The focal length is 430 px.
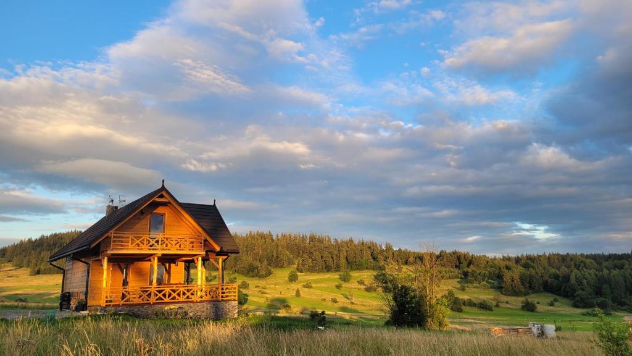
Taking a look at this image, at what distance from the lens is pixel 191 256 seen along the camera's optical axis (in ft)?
81.7

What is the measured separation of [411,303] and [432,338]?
12.6 meters

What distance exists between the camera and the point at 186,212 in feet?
82.8

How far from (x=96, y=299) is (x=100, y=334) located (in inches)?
695

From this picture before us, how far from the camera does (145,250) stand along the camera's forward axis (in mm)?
22703

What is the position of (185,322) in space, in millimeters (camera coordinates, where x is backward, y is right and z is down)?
(-13906, -4251, 4713)

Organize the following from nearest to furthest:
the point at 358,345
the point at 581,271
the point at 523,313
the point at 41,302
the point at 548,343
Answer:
the point at 358,345 → the point at 548,343 → the point at 41,302 → the point at 523,313 → the point at 581,271

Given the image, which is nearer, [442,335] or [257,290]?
[442,335]

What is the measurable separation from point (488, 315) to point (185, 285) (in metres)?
33.3

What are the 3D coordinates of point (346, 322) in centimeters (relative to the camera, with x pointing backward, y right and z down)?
(-2427, 174, 819)

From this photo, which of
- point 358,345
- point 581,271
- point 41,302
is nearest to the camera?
point 358,345

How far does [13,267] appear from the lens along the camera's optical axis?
72.5 metres

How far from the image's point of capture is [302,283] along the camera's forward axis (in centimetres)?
6069

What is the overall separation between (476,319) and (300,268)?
44.5 metres

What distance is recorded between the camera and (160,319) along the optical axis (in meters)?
18.4

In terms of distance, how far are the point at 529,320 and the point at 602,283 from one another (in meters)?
36.7

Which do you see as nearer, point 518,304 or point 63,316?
point 63,316

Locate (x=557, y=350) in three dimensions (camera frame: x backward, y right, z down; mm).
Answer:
(-9461, 5339, 3808)

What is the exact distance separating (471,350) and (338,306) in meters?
37.4

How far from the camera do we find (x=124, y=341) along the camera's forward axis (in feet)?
25.7

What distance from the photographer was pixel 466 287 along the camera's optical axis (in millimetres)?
64688

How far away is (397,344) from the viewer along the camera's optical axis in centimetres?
934

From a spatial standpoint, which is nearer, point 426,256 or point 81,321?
point 81,321
